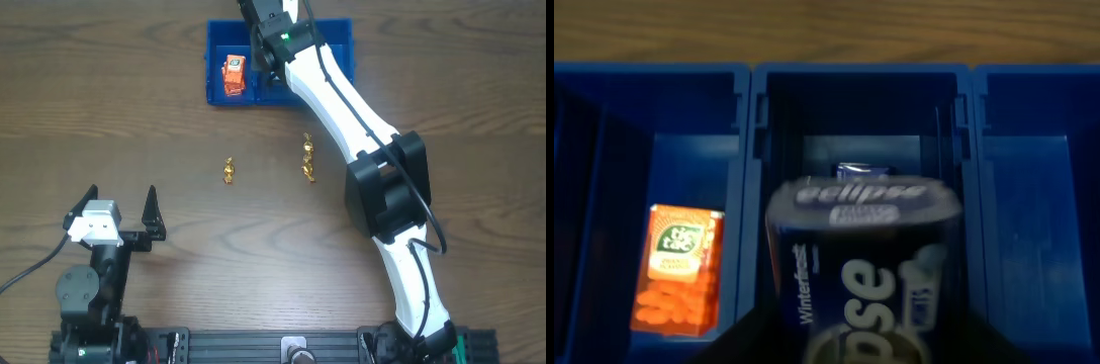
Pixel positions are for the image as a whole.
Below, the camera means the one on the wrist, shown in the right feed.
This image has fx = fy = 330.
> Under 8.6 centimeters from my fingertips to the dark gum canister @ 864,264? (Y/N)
Y.
